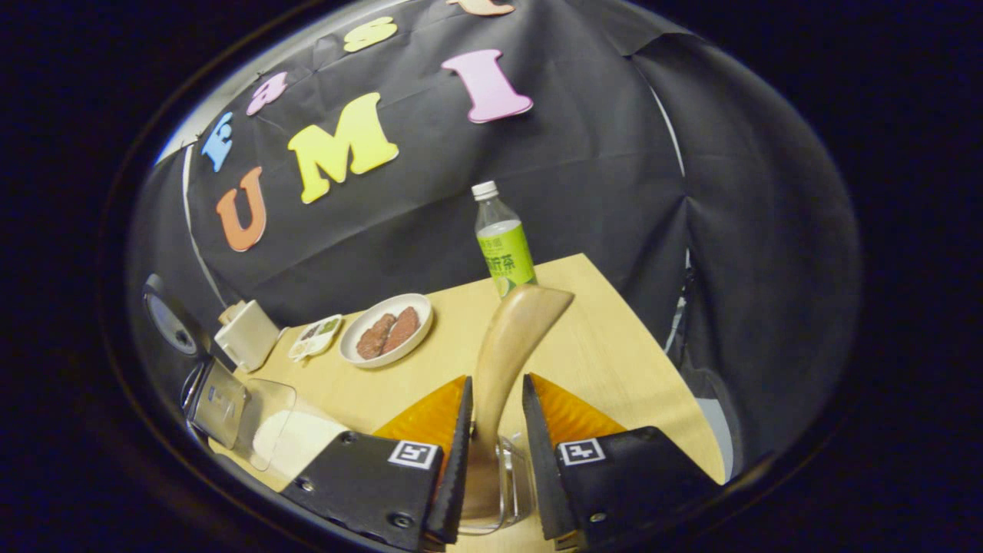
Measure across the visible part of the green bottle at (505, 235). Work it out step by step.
Real size ≈ 5.8 cm
Edge pixels: (479, 244), (522, 230)
Size in the image = √((522 - 479)² + (244 - 230)²) = 45 px
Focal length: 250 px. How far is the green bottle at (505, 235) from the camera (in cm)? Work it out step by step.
Depth = focal length × real size / size in the image = 250 × 5.8 / 45 = 32.2 cm
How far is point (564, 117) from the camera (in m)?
0.456
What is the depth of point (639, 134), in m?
0.439
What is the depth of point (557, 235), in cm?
60.2
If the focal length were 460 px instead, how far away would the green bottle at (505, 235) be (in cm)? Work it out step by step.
Depth = focal length × real size / size in the image = 460 × 5.8 / 45 = 59.3 cm
